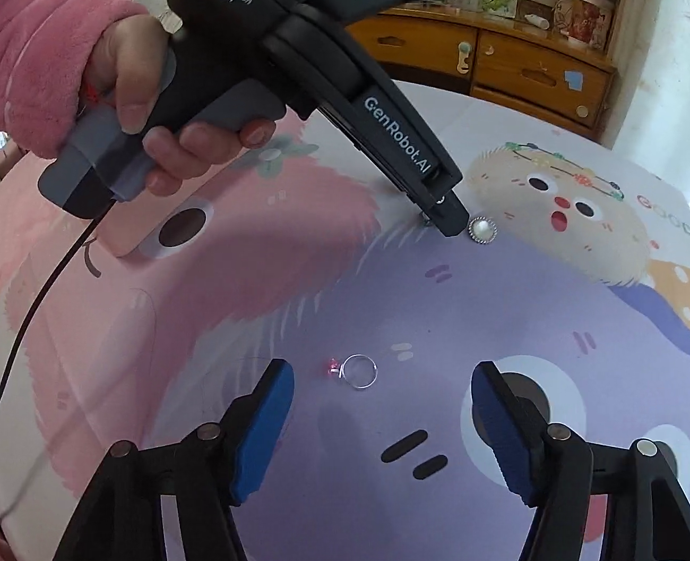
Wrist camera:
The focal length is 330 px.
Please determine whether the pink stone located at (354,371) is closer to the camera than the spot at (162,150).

no

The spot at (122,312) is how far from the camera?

18.3 cm

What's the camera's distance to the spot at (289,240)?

20.7 cm

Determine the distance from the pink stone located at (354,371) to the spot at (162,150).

13.2 cm

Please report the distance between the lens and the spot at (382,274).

18.4 cm

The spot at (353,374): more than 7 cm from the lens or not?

yes

